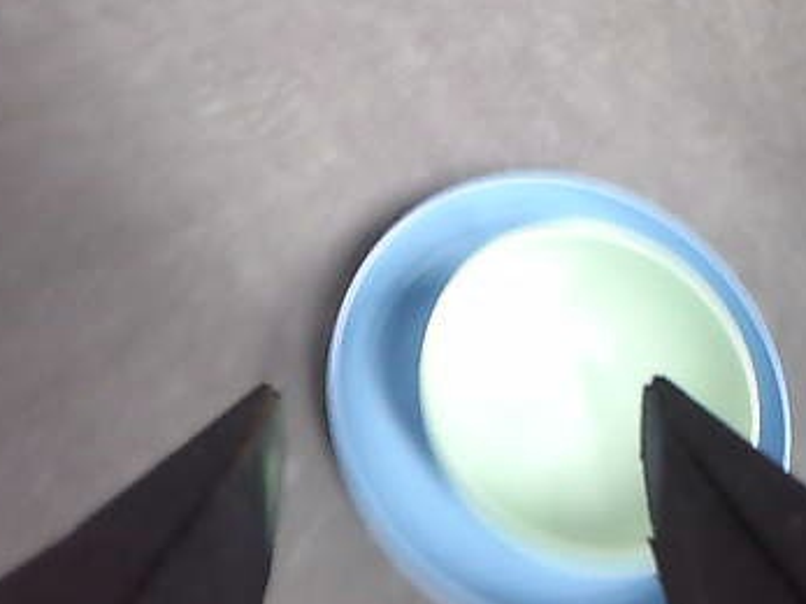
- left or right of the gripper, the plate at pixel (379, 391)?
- left
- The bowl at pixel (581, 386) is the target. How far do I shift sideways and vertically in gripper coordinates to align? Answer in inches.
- 2.0 inches to the right, 7.3 inches down
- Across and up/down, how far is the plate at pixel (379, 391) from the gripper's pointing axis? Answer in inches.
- 1.4 inches to the left, 6.8 inches down
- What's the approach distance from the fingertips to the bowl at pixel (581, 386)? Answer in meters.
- 0.296 meters
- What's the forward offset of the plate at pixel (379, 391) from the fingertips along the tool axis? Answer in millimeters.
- 272 millimeters
